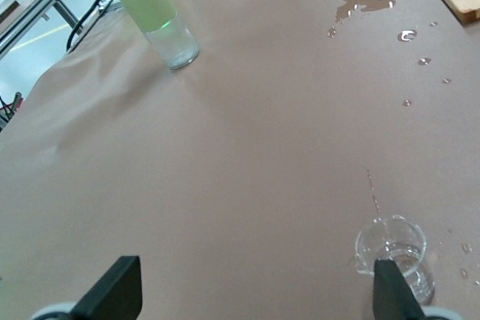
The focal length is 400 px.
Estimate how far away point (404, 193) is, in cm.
36.2
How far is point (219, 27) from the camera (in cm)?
78.4
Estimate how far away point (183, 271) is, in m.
0.398
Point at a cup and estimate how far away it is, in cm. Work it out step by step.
Location: (391, 238)
Endpoints: (360, 234), (429, 269)
Size in pixels = sqrt((429 - 360)^2 + (269 - 234)^2) = 77 px
Physical size: about 6.4 cm
Distance = focal length * physical size / size in pixels = 400 * 6.4 / 77 = 33.2 cm
